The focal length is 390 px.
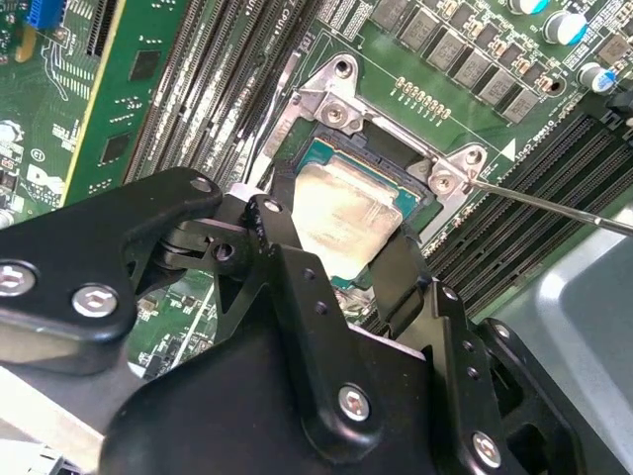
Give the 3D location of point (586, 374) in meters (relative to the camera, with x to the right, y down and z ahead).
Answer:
(0.095, 0.049, 0.136)

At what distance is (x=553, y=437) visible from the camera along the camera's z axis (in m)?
0.087

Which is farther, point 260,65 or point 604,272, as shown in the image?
point 604,272

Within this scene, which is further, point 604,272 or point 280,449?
point 604,272

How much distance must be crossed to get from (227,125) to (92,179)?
4.8cm

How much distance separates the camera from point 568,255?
0.532ft

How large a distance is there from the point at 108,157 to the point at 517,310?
0.173m

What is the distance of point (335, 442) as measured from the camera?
5.7cm

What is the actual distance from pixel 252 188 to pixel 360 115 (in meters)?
0.043

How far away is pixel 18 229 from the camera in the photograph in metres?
0.064

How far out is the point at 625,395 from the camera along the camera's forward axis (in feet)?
0.404

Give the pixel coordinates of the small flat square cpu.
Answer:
[341, 212]

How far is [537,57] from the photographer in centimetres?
12.1

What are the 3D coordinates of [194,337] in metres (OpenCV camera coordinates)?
(-0.062, 0.053, 0.202)

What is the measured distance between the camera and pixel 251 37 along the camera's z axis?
12.2 centimetres

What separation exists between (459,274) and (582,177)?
0.058m

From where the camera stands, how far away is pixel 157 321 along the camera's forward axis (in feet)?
0.646

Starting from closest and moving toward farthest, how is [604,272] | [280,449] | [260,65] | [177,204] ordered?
[280,449]
[177,204]
[260,65]
[604,272]
